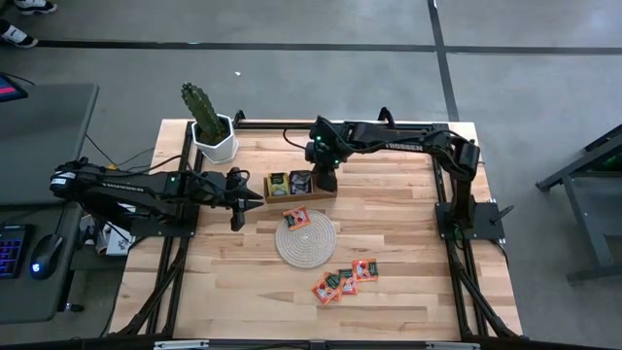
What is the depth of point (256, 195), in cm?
90.1
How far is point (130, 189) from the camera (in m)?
0.75
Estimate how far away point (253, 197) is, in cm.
90.9
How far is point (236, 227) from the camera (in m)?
0.82
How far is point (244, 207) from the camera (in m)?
0.84
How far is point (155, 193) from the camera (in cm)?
74.0
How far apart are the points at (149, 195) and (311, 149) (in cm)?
48.1
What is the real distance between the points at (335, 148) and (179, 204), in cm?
49.7
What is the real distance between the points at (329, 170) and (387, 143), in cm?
21.7
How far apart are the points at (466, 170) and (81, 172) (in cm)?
88.4
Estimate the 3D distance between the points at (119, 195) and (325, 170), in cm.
56.5
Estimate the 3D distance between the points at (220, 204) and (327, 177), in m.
0.30
